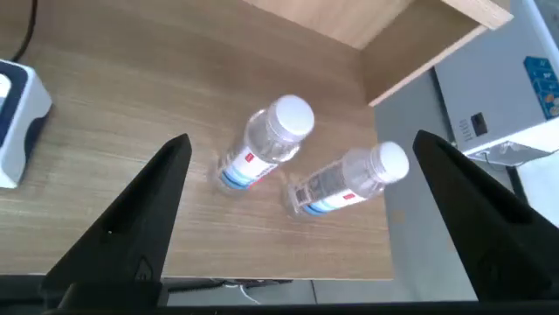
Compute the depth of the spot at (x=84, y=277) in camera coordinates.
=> 64 mm
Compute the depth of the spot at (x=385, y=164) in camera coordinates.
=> 287 mm
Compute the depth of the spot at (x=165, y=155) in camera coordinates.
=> 102 mm
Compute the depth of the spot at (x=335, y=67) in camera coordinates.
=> 608 mm
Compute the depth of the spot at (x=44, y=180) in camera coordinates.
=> 317 mm
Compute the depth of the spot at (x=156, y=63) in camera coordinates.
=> 426 mm
